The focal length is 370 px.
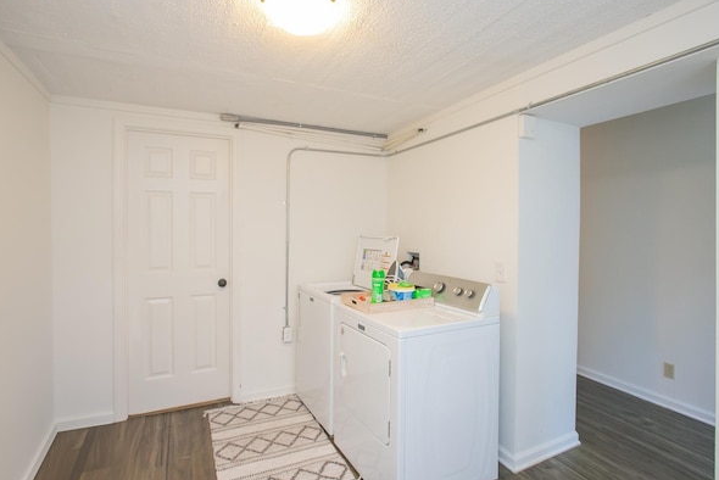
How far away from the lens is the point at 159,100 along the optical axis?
8.09 feet

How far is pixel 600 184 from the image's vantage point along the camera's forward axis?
3213 millimetres

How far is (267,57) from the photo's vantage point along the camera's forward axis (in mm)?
1831

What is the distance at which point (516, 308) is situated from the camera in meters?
2.08

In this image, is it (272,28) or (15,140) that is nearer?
(272,28)

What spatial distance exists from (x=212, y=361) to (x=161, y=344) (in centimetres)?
38

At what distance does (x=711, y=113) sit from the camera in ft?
8.30

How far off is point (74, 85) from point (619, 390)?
442 cm

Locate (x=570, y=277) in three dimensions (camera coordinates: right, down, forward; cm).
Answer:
(131, 23, 231)

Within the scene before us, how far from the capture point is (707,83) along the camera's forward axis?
1.61 metres

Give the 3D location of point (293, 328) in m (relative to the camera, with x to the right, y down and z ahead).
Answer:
(-0.53, 0.71, 3.03)

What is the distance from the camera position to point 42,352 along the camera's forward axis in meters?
2.21

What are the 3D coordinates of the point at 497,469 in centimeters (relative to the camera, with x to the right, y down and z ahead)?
(74, 123, 201)

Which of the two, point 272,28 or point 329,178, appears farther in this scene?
point 329,178

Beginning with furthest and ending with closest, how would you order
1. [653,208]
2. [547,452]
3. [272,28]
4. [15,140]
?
[653,208], [547,452], [15,140], [272,28]

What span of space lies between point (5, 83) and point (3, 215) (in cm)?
61

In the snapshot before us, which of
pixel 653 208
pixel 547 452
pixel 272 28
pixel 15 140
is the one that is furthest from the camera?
pixel 653 208

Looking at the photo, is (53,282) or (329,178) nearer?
(53,282)

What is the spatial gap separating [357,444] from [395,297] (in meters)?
0.81

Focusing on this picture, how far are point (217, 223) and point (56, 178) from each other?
3.28 feet

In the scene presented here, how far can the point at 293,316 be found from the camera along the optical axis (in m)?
3.03

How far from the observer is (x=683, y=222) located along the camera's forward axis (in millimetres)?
2684

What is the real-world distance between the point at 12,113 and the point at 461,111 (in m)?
2.43
